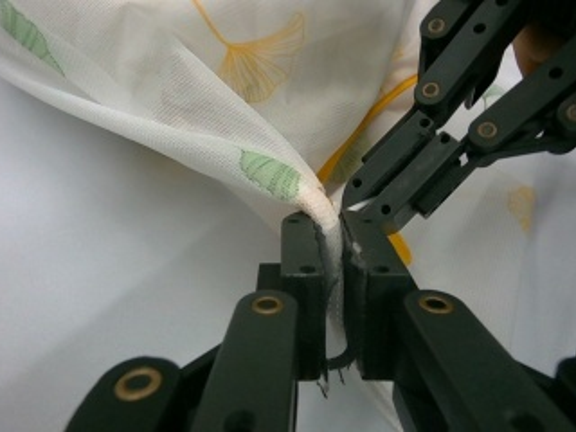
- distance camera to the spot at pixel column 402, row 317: 2.7 in
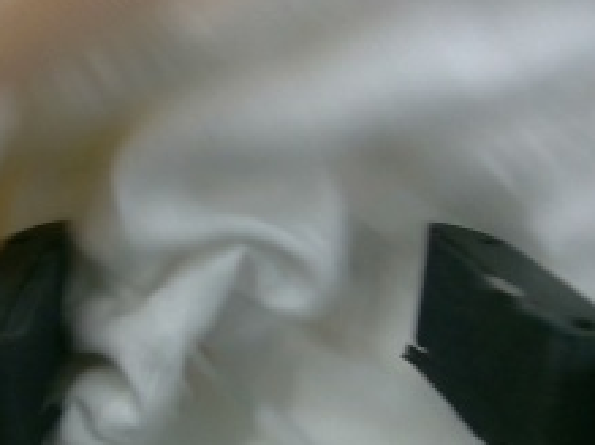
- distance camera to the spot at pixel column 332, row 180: 4.4 in
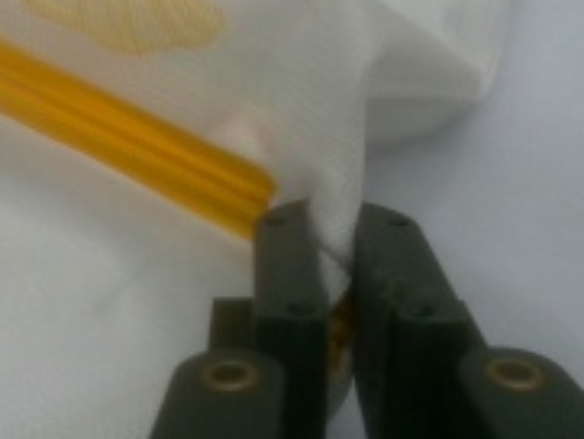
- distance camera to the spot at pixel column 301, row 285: 3.2 in
